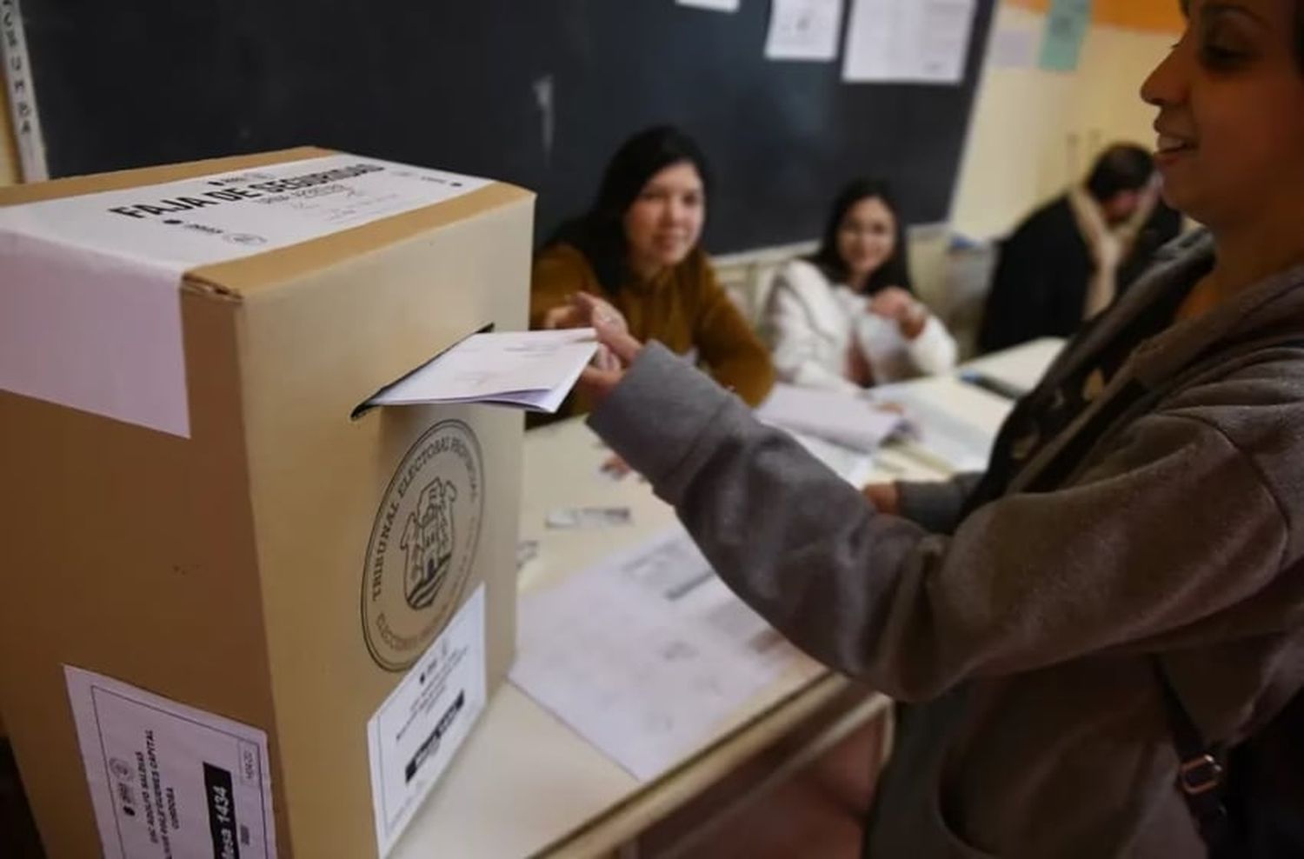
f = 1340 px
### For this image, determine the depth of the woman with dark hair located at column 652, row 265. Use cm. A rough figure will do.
285

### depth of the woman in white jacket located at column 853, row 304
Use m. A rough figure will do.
3.62

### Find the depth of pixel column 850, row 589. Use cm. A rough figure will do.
141

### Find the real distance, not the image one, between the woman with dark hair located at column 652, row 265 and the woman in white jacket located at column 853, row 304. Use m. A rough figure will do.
0.94

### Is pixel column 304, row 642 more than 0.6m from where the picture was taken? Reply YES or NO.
YES

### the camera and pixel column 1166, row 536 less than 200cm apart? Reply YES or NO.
YES

